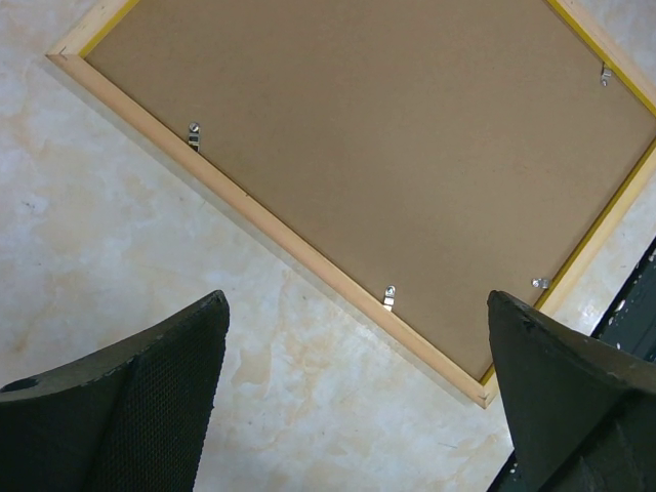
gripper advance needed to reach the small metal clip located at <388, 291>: 5 in
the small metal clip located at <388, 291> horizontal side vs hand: right
